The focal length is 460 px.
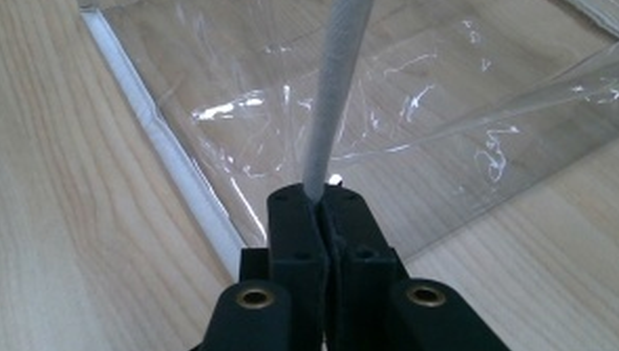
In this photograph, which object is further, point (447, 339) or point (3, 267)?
point (3, 267)

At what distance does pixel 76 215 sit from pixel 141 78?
0.250 ft

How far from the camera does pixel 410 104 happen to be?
0.22 m

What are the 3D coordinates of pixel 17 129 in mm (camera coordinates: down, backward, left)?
(-21, -196, 132)

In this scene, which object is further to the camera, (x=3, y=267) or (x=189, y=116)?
(x=189, y=116)

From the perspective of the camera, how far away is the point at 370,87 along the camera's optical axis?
22.8 centimetres

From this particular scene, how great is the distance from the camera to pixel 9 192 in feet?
0.58

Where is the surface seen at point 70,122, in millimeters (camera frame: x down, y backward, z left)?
(-24, -201, 110)

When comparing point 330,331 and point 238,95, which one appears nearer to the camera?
point 330,331

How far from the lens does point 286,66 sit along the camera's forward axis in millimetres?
232

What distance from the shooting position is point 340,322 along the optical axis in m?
0.08

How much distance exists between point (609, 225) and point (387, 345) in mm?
159

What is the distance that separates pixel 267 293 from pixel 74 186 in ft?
0.47

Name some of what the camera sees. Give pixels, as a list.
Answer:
- clear bag (456, 64)

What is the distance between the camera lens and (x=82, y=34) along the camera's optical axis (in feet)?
0.77

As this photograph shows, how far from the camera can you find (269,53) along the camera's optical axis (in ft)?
0.78

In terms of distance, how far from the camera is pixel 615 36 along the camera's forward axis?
0.866 ft

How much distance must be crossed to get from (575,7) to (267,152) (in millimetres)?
207
